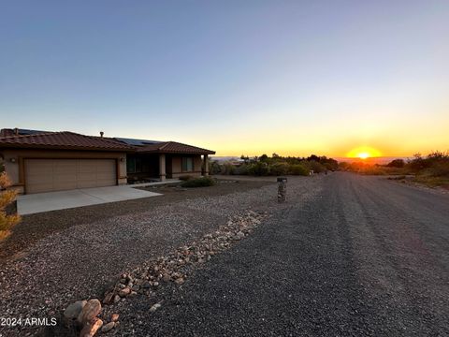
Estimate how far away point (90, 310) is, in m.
2.342
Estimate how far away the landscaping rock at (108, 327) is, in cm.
218.4
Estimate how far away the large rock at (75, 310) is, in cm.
239.6
